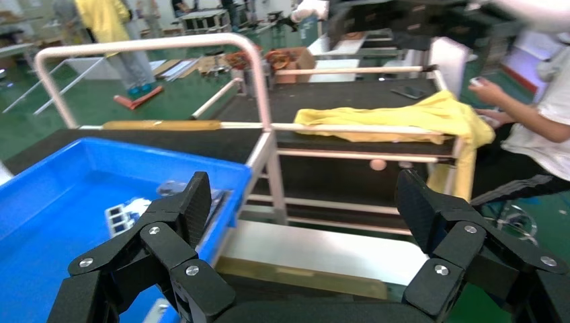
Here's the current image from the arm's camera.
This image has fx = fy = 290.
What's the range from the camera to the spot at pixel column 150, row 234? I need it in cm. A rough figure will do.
10

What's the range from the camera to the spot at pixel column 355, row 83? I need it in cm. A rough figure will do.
164

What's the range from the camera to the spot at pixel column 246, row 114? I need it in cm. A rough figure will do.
148

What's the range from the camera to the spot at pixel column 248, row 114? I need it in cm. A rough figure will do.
146

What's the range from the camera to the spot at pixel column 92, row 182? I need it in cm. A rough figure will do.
55

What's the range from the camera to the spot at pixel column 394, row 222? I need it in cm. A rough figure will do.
133

